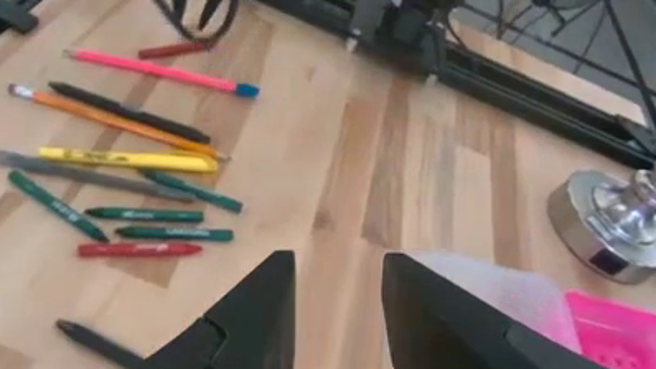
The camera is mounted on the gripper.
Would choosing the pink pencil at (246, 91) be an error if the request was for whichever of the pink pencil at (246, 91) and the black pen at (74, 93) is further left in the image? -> yes
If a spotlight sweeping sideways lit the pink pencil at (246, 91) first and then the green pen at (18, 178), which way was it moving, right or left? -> left
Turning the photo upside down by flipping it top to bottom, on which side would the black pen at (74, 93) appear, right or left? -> left
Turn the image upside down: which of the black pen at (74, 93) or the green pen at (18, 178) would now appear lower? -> the black pen
